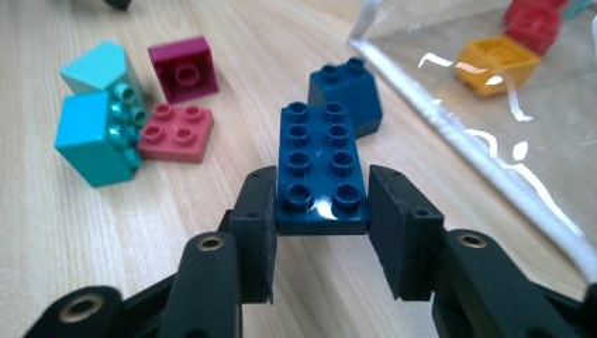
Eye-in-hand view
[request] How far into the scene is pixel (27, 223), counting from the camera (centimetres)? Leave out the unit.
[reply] 13.8
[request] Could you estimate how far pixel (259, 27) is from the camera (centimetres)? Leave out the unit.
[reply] 23.9
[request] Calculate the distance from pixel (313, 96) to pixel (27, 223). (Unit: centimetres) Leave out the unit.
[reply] 14.9
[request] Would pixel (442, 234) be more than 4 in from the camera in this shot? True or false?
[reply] false
